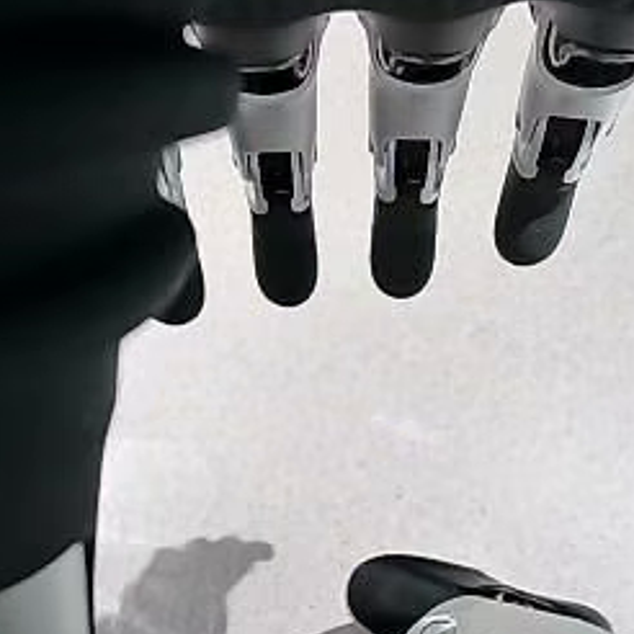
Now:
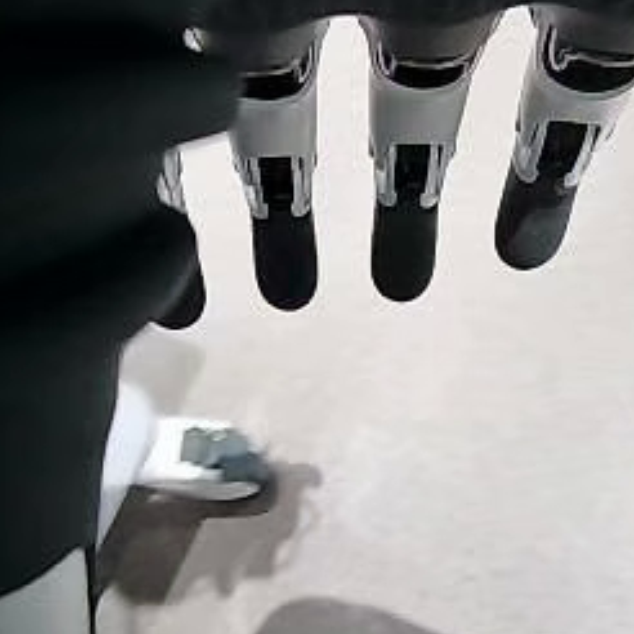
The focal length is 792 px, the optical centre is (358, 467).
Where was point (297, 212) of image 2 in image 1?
on the gripper
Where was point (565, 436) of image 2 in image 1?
[256, 409]
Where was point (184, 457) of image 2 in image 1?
out of view
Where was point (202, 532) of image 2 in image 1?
out of view
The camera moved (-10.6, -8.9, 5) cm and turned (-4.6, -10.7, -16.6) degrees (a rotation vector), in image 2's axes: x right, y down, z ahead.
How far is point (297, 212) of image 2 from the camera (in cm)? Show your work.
Same point in image 1: it moves with the camera, so can't triangulate
Depth: about 13.1 cm
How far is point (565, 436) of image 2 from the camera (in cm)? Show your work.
Same point in image 1: (256, 409)
Lens distortion: small
With the camera's turn undone = (256, 409) rotated by (4.6, 10.7, 16.6) degrees = (432, 340)
Shift in x = 432 - 565 = -133 px
Pixels from centre = 432 - 358 = 74 px
Depth = (focal length * move right - pixels from centre * move ahead) / shift = (792 * (-10.6) - 74 * 5) / (-133) = (-8395.2 - 370) / (-133) = -8765.2 / (-133) = 65.9 cm
